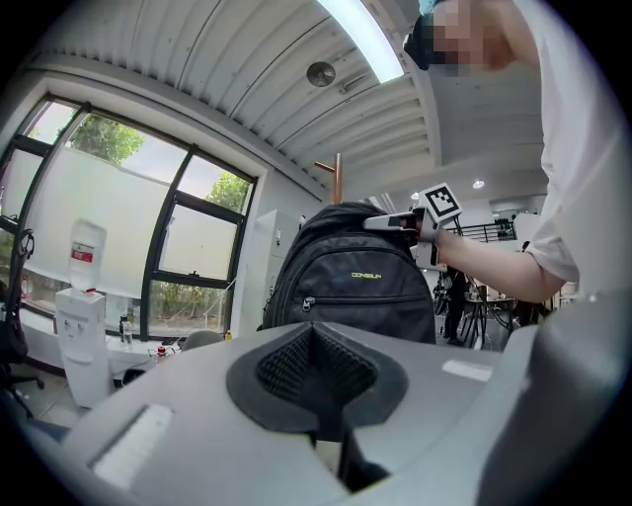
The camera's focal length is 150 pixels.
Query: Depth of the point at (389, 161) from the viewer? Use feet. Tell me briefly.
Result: Estimated at 6.1 ft.
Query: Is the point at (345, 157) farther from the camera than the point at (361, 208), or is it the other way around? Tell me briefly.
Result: The point at (345, 157), I'd say.
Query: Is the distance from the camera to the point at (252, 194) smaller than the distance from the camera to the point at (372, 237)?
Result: nope
